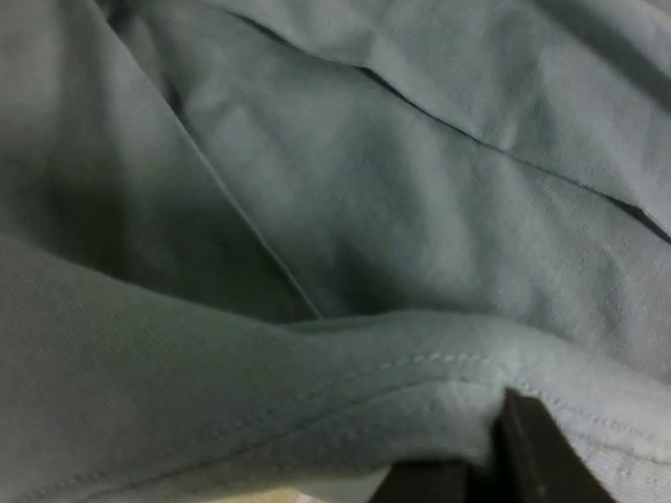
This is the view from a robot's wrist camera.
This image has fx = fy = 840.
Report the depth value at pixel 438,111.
Roughly 21 centimeters.
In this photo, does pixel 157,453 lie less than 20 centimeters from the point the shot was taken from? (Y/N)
Y
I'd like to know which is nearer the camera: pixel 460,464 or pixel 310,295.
Going with pixel 460,464.
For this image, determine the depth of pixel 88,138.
Pixel 88,138 sits about 20 centimeters away.
